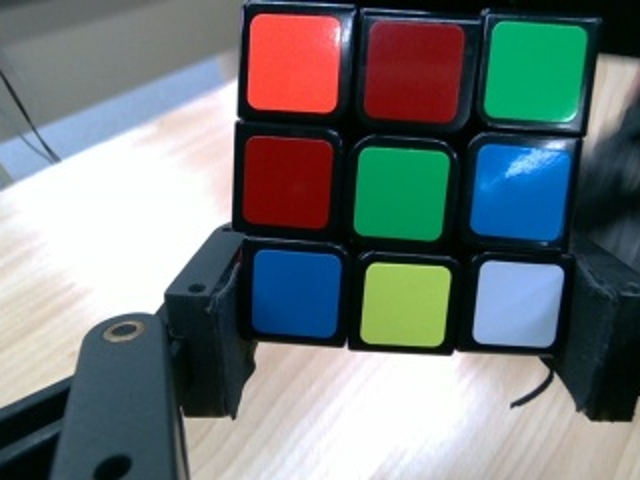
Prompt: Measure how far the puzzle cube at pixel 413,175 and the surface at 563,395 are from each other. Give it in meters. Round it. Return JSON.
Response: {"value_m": 0.16}

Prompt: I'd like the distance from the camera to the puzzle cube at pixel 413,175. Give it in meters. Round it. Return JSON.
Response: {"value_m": 0.08}

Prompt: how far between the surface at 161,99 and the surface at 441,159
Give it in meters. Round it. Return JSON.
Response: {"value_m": 2.22}

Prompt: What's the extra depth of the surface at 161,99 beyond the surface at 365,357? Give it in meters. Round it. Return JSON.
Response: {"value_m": 1.85}

